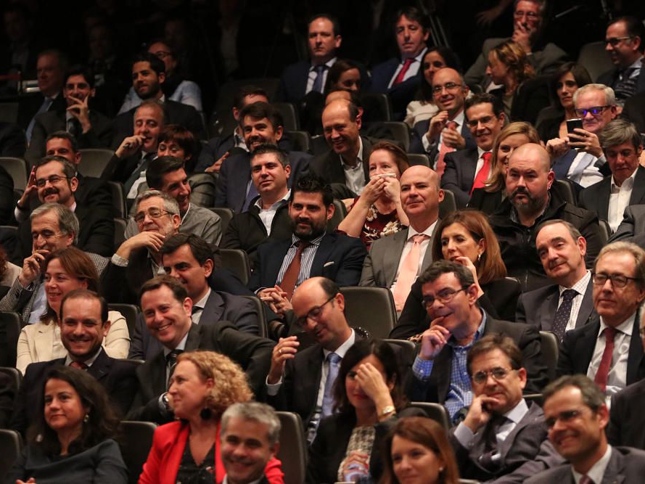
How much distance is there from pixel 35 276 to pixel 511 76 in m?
3.91

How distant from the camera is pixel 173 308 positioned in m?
8.55

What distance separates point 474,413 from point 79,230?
4.40 m

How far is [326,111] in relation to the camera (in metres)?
12.0

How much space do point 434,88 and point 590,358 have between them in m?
5.01

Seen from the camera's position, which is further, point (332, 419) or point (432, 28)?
point (432, 28)

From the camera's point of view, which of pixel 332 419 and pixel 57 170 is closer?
pixel 332 419

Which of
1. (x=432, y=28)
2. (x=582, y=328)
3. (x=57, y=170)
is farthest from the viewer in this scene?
(x=432, y=28)

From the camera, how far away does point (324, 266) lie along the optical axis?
992 cm

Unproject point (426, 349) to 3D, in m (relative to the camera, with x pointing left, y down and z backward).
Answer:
(-0.33, 0.34, -7.81)

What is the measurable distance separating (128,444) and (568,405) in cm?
182

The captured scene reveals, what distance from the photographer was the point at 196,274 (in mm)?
9214

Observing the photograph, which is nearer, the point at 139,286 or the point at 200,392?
the point at 200,392

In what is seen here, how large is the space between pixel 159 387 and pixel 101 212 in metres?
3.04

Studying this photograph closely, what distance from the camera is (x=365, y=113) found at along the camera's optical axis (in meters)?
13.5

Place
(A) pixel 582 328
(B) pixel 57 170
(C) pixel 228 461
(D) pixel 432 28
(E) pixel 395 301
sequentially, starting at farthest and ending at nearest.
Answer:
(D) pixel 432 28, (B) pixel 57 170, (E) pixel 395 301, (A) pixel 582 328, (C) pixel 228 461

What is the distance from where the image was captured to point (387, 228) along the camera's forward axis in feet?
34.7

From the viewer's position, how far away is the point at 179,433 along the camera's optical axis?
24.7 ft

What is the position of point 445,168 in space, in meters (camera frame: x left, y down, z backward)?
(-0.58, -0.35, -11.72)

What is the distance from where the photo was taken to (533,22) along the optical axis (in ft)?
45.3

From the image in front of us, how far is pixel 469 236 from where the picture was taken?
8963 millimetres

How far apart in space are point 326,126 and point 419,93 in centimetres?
190

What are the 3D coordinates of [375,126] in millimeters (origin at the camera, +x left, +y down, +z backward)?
(-278, -606, -12962)
